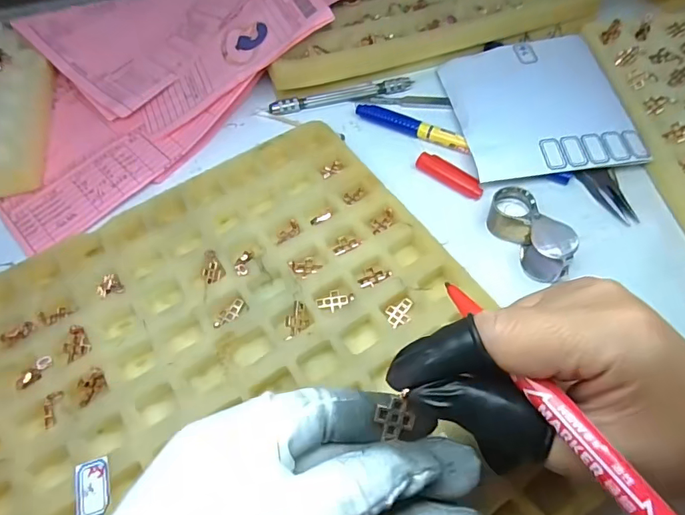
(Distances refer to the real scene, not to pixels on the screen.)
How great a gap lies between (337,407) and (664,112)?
11.63 inches

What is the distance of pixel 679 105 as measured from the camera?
1.008 ft

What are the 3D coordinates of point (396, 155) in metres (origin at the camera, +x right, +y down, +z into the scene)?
(0.037, -0.069, 0.322)

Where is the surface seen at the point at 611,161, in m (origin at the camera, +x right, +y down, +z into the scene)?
(0.167, -0.059, 0.292)

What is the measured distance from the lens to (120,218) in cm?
27.9

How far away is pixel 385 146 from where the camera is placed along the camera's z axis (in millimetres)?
325

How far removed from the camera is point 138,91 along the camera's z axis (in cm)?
33.8

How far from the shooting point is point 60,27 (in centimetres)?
36.7

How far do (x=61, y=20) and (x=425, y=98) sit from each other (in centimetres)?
29.2

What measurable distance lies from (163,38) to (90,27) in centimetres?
6.4

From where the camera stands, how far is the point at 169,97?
33.3 centimetres

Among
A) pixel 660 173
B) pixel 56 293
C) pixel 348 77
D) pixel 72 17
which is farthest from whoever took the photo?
pixel 72 17

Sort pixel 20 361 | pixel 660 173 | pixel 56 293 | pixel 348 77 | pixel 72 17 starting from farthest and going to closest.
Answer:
pixel 72 17 > pixel 348 77 > pixel 660 173 > pixel 56 293 > pixel 20 361

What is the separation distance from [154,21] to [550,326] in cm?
37.2

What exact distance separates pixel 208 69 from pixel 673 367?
32.0 cm

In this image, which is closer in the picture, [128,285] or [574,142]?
[128,285]

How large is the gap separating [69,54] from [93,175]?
0.392ft

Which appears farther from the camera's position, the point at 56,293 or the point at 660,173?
the point at 660,173

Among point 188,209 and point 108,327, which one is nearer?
point 108,327

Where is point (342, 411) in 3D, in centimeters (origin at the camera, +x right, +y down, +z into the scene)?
(0.0, 5.3, 16.3)

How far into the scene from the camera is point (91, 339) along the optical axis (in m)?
0.244

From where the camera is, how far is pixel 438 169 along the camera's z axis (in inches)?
11.90

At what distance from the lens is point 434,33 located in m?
0.343
